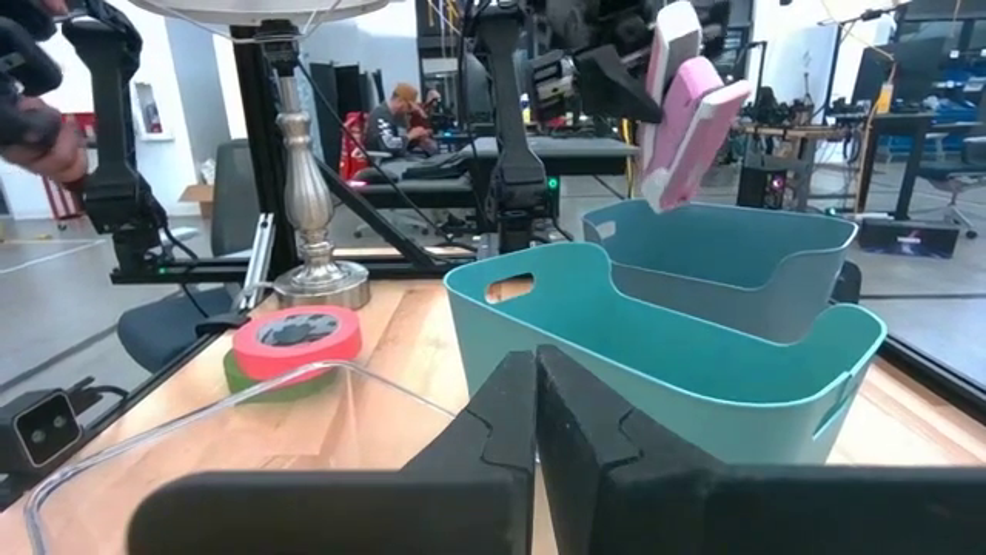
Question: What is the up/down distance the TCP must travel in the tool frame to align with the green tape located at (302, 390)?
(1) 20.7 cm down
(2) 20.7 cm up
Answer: 1

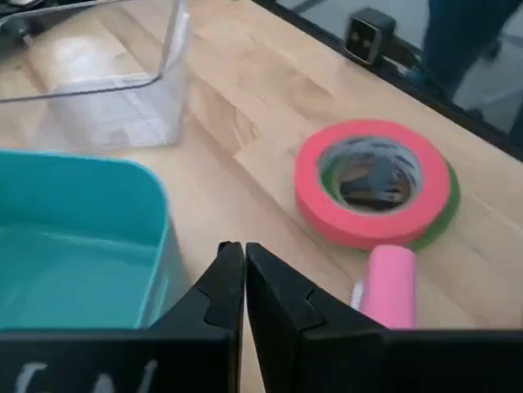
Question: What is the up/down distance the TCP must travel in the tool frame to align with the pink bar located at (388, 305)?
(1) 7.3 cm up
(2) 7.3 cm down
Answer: 2

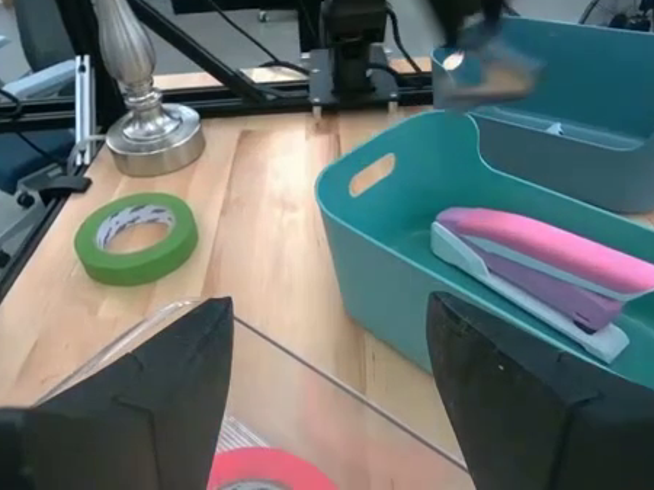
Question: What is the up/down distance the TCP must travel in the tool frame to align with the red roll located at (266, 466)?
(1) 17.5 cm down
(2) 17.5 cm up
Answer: 1

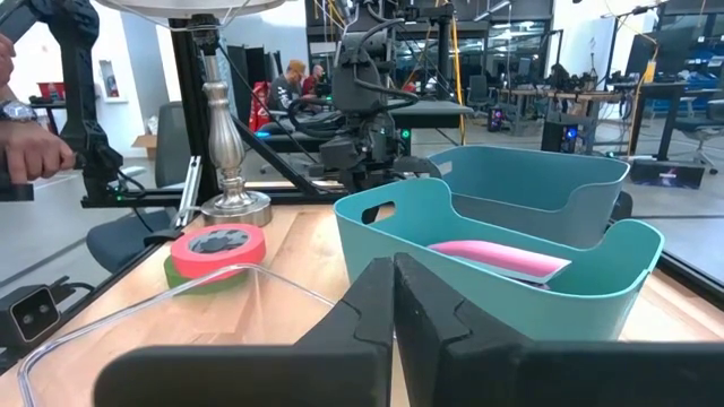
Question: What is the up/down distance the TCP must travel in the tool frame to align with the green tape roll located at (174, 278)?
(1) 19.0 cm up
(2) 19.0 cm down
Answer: 2

